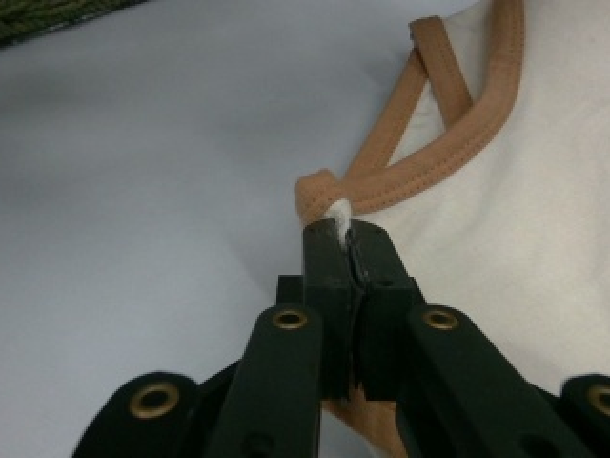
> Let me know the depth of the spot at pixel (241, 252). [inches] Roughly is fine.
Looks like 5 in.
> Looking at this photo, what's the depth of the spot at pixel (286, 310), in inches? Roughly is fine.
That's 3 in.
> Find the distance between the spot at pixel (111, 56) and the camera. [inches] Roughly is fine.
About 7 in from the camera.
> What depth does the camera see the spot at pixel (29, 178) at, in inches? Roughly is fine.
Roughly 6 in.
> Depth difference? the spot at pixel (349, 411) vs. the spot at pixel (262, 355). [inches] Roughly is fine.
1 in.
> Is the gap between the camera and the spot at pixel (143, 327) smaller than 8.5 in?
yes
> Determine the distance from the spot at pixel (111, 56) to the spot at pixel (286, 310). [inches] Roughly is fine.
About 7 in.
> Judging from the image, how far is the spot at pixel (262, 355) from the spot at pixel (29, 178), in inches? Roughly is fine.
Around 5 in.
